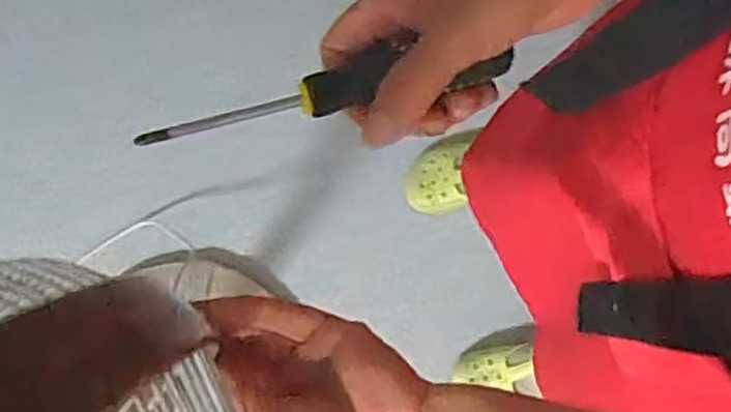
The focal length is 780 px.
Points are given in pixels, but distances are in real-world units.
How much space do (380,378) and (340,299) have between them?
3.053 feet

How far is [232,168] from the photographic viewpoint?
1296mm

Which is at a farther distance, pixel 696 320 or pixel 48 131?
pixel 48 131

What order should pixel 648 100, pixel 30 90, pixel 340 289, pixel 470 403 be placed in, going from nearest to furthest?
1. pixel 470 403
2. pixel 648 100
3. pixel 340 289
4. pixel 30 90

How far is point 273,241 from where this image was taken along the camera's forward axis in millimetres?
1261

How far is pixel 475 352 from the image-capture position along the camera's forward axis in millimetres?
1178

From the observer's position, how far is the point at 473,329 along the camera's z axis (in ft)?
4.028

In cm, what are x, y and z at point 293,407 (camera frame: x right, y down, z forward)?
(-3.1, 8.8, 34.2)

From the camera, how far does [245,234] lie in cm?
124.6

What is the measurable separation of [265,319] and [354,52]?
0.123 metres

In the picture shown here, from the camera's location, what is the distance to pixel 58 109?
1.371 metres

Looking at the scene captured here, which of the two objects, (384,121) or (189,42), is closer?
(384,121)

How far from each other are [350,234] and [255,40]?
37.6cm

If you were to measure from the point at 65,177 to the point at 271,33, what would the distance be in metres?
0.440

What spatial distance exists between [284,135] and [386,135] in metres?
0.994

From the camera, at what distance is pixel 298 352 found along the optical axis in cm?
35.3

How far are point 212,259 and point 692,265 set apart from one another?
93.5 centimetres

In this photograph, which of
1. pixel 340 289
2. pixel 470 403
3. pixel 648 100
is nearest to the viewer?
pixel 470 403

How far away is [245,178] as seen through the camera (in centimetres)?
128.4

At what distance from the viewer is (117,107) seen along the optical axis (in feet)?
4.520

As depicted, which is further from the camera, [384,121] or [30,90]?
[30,90]

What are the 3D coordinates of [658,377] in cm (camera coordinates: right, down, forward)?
(17.0, 10.0, 45.5)

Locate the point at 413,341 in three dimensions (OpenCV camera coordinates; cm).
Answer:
(7.6, 21.2, 123.0)
